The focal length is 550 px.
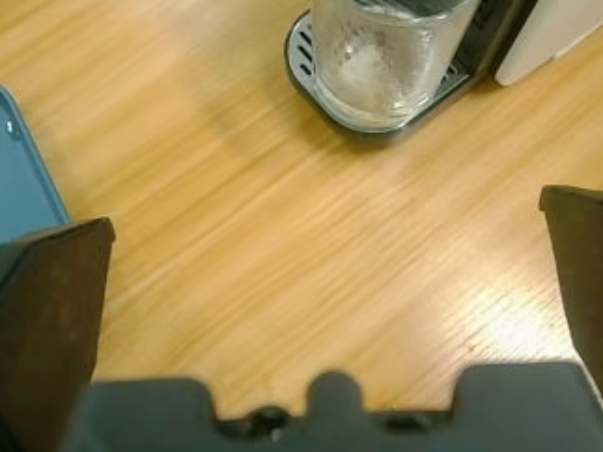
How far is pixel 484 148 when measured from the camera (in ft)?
1.008

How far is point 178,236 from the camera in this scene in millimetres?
287

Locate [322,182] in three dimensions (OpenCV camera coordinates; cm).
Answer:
(1.1, -2.3, 29.9)

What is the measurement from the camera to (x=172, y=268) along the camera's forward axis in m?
0.282

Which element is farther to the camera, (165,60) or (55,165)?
(165,60)

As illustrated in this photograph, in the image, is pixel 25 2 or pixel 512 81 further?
pixel 25 2

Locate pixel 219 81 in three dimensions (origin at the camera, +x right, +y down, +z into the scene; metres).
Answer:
(-0.046, -0.081, 0.318)

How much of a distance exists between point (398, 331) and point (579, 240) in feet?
0.582

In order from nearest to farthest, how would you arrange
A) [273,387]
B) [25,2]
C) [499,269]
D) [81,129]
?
[273,387] < [499,269] < [81,129] < [25,2]

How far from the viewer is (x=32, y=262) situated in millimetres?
91

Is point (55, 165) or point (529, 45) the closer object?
point (529, 45)

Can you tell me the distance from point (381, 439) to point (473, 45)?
0.875ft

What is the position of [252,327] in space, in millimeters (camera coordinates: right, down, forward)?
(-24, 51, 273)

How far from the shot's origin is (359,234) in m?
0.290

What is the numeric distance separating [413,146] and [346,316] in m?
0.102

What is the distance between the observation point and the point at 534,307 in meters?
0.279

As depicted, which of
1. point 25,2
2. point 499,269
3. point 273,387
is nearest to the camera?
point 273,387

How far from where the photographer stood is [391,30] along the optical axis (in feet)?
0.705

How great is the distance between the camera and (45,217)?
28.7 cm

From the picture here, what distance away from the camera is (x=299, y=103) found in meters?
0.314

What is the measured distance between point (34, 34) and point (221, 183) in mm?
141

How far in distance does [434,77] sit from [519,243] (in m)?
0.100
